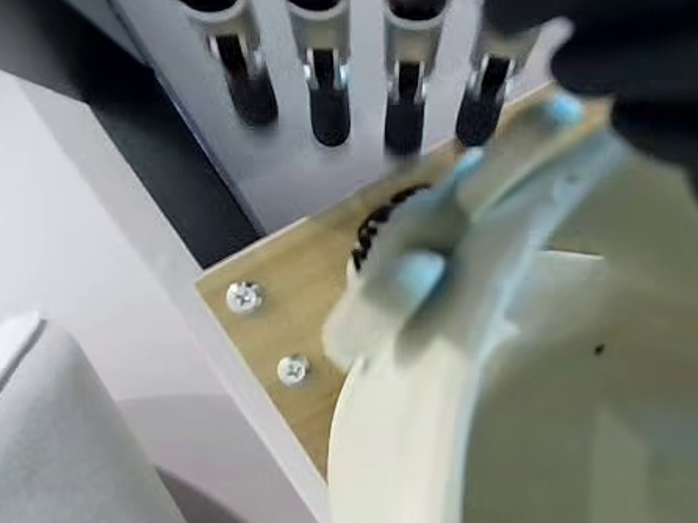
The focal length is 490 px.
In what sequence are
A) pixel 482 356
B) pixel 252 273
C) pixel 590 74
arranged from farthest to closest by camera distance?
pixel 252 273, pixel 482 356, pixel 590 74

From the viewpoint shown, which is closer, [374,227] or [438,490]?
[438,490]

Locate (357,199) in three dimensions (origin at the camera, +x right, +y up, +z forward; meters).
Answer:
(0.003, 0.022, 0.174)

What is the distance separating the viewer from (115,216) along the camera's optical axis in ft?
0.80

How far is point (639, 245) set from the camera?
140 millimetres

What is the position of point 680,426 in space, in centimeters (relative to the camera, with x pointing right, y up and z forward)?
(9.0, -4.5, 12.8)

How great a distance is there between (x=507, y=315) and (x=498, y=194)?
0.06 metres

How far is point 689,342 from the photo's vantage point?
0.13 metres

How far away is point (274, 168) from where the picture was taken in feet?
0.77

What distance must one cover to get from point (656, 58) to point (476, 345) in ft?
0.16

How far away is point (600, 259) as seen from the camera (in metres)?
0.14

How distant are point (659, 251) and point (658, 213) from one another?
11 millimetres

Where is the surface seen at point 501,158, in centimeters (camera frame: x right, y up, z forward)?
(3.3, 2.2, 10.6)

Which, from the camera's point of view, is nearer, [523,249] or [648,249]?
[523,249]

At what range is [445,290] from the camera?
0.09m

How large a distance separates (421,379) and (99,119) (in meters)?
0.20

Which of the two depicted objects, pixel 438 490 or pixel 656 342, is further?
pixel 656 342

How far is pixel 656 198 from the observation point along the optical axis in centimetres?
13.3

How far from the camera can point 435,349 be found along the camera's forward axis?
0.293ft

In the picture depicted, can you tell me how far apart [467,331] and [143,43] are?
0.659 feet

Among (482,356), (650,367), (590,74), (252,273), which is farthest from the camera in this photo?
(252,273)

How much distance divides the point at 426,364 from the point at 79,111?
0.21 m

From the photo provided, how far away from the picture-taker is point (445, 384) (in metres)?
0.08
